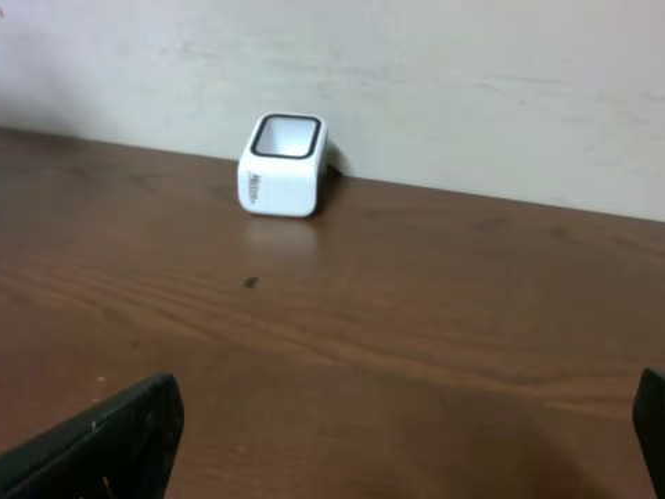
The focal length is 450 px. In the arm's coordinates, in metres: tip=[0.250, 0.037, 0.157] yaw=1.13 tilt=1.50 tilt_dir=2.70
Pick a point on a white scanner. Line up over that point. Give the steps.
White scanner: at (281, 167)
Going straight down, the gripper lands: below the picture
Offset right in the picture ~ -0.129 m
Offset up in the picture ~ 0.398 m
Picture right, in the arm's axes = (cos(yaw), sin(yaw)) = (cos(1.13), sin(1.13)) = (0.427, 0.904)
Picture up, in the arm's axes = (-sin(yaw), cos(yaw)) = (-0.904, 0.427)
Move = offset right * picture right + offset up * picture up = -0.129 * (0.427, 0.904) + 0.398 * (-0.904, 0.427) = (-0.415, 0.053) m
Target = tip + move = (0.250, 0.037) + (-0.415, 0.053) = (-0.165, 0.090) m
Distance to move = sqrt((-0.415)**2 + 0.053**2) = 0.418 m
Lined up before the move (within 0.02 m)? 0.418 >= 0.02, so no
